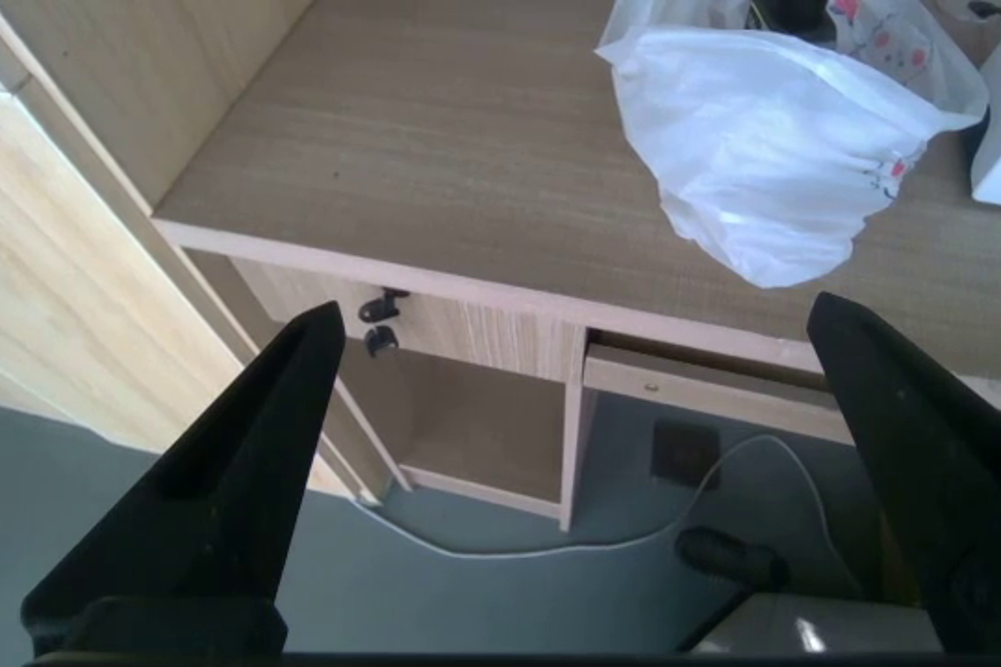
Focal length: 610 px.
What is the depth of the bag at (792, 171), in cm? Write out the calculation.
Real size: about 13.1 cm
Edge pixels: (792, 37), (792, 284)
Size in pixels = 284 - 37 = 247 px
Distance = focal length * real size / size in pixels = 610 * 13.1 / 247 = 32.4 cm
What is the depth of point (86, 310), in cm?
57.4
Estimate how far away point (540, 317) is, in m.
0.447
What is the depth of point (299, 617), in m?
0.965
